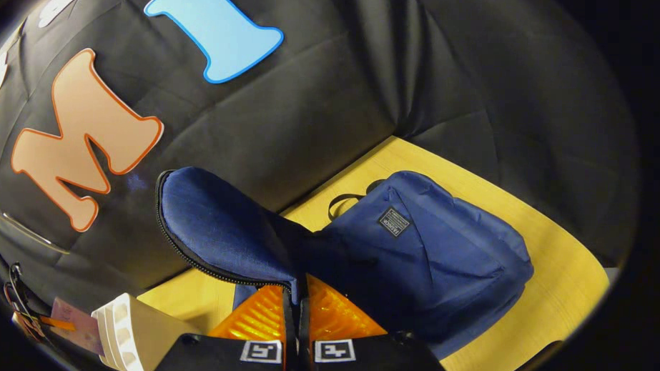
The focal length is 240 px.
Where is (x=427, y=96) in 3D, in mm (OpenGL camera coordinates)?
(239, 235, -475)

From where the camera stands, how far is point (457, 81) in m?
0.452

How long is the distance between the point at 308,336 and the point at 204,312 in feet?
1.562

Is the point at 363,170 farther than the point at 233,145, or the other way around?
the point at 363,170

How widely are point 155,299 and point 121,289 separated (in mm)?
122

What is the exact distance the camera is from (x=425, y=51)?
0.408 m

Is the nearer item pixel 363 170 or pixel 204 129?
pixel 204 129

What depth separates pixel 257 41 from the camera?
0.310 m

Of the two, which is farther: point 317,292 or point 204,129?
point 204,129

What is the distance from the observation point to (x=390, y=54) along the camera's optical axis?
15.73 inches

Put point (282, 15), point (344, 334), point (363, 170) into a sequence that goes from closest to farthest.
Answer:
point (344, 334) < point (282, 15) < point (363, 170)

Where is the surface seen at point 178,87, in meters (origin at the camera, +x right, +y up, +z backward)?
(-0.248, 0.188, -0.287)

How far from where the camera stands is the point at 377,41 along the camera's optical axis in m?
0.379

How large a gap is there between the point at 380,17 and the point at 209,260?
54.1 centimetres

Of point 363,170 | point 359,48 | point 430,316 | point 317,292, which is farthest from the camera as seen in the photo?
point 363,170

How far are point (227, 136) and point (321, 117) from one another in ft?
0.602

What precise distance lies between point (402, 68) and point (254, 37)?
1.035 ft

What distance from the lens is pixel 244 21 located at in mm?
284

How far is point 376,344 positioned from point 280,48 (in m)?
0.445

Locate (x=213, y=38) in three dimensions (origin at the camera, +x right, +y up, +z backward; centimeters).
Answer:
(-18.9, 29.0, -27.7)

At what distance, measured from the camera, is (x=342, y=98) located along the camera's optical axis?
1.384 ft

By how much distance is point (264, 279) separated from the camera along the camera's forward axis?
0.116 metres

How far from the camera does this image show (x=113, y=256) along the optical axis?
346 mm
